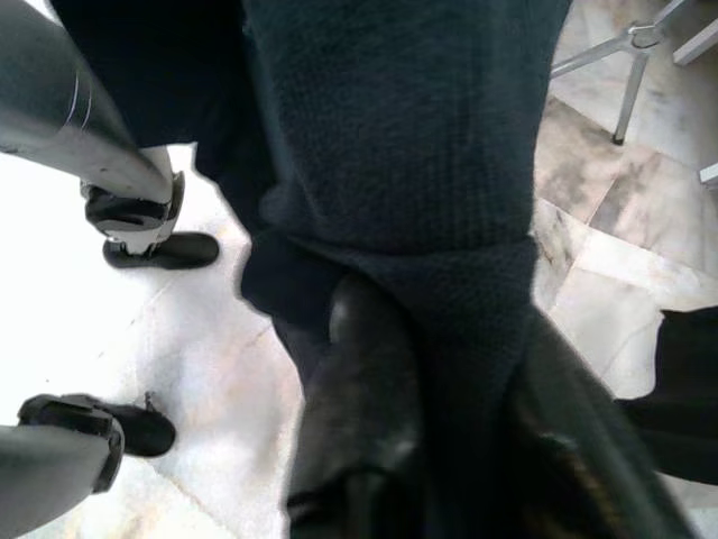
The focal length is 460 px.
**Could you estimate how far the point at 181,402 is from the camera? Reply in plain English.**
The point at 181,402 sits about 0.720 metres away.

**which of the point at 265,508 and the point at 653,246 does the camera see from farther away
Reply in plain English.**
The more distant is the point at 653,246.

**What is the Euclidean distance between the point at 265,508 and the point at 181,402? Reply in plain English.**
0.217 metres

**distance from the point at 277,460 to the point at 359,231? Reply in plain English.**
Roughly 0.763 metres in a straight line.

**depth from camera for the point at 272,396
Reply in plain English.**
The depth is 0.765 metres.

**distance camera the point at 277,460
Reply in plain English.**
Somewhere near 0.743 metres.

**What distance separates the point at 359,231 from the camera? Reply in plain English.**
0.068 metres or so.

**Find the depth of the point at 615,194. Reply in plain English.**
It's about 1.073 metres away.

